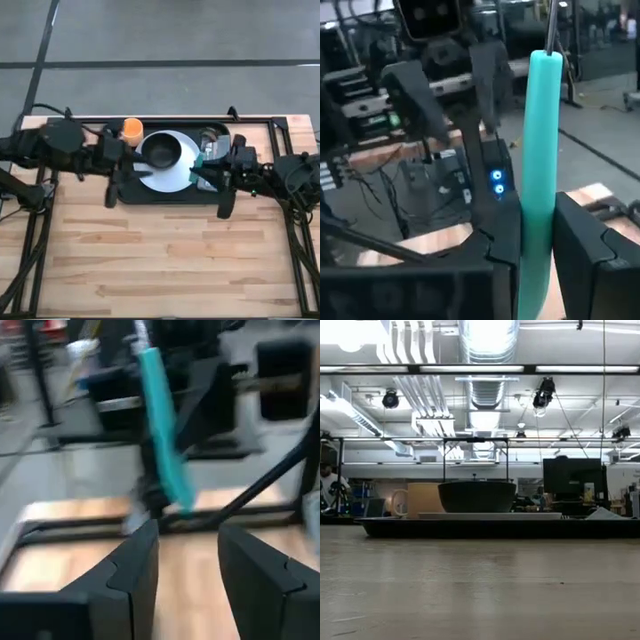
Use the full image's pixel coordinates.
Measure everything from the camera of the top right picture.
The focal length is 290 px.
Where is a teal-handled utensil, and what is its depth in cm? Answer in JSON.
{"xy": [540, 133], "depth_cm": 8.5}
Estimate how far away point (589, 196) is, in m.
0.887
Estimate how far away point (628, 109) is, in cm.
428.9
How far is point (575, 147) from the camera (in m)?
3.364
